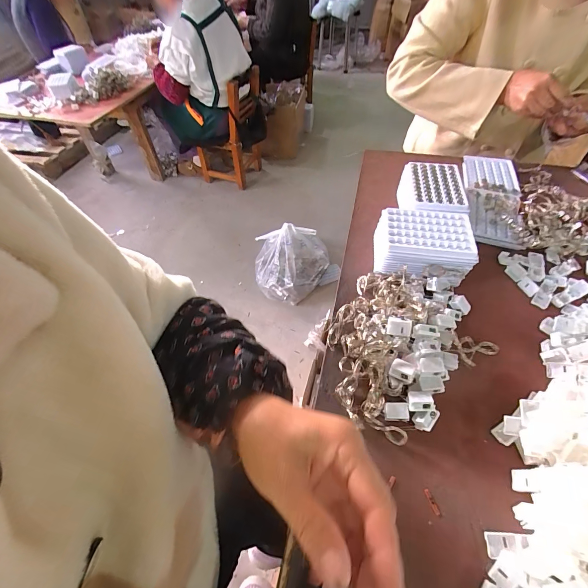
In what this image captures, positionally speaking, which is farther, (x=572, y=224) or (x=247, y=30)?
(x=247, y=30)

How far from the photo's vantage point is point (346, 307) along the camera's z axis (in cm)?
43.4

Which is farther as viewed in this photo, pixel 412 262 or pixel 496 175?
pixel 496 175

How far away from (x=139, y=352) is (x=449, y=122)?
84.0 centimetres

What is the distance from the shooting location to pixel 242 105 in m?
1.685

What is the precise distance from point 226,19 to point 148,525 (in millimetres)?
1831

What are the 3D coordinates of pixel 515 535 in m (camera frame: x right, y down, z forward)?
(0.203, 0.222, 0.289)

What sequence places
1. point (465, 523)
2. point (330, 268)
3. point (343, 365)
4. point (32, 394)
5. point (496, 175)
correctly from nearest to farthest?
point (32, 394)
point (465, 523)
point (343, 365)
point (496, 175)
point (330, 268)

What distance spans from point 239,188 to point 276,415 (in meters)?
1.802

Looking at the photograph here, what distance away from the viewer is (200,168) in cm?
187.5

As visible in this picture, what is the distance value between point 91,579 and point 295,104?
2.241 m

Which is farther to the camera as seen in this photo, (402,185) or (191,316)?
(402,185)

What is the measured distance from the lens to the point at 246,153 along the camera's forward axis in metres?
1.874

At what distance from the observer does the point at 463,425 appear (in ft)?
1.181

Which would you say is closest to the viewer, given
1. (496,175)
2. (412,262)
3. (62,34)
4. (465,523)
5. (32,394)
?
(32,394)

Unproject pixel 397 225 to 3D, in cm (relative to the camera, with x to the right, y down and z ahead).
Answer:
(15.4, -10.2, 47.0)

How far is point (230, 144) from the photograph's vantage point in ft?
5.453

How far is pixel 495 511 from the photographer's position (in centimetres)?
30.6

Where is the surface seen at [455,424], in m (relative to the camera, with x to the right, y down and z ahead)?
(0.186, 0.150, 0.361)

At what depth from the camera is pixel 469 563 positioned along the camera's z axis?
28.6 centimetres

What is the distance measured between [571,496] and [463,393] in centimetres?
12.4

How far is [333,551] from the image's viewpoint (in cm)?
16.2

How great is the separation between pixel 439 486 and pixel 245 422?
239 mm
